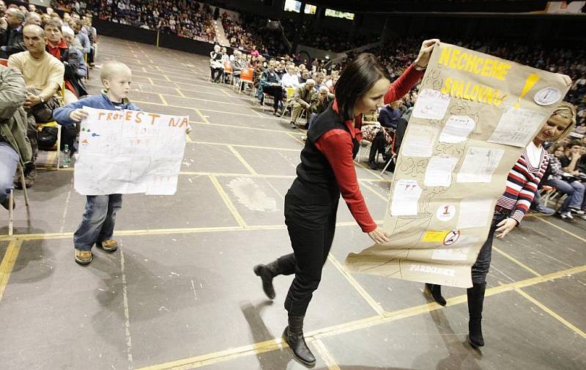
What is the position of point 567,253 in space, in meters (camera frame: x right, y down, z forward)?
(3.97, 1.00, 4.79)

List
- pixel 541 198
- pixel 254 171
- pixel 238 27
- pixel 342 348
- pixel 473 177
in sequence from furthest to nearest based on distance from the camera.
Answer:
pixel 238 27 → pixel 541 198 → pixel 254 171 → pixel 342 348 → pixel 473 177

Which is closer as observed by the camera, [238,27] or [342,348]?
[342,348]

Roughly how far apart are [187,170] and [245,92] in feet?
27.1

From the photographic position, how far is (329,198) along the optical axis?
1.73 m

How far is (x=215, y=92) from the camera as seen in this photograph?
10.6 meters

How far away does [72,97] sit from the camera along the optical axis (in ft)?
14.4

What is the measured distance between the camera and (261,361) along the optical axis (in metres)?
2.01

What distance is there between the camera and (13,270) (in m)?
2.27

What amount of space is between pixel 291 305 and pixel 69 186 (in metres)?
2.91

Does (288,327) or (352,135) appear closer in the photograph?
(352,135)

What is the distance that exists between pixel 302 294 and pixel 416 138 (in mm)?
1071

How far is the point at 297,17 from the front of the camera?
33.0m

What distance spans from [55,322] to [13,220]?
4.49 feet

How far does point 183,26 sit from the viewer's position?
943 inches

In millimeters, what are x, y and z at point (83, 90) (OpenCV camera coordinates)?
(-3251, -1469, 5141)

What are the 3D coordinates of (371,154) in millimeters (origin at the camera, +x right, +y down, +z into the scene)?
(1623, -640, 6879)

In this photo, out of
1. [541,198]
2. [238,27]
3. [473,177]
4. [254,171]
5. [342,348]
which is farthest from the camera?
[238,27]

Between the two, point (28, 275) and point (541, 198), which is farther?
point (541, 198)

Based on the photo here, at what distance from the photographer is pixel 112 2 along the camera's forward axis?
21.4m

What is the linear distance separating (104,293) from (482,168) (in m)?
2.54

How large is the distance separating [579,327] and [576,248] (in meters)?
2.61

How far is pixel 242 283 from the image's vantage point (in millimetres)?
2654
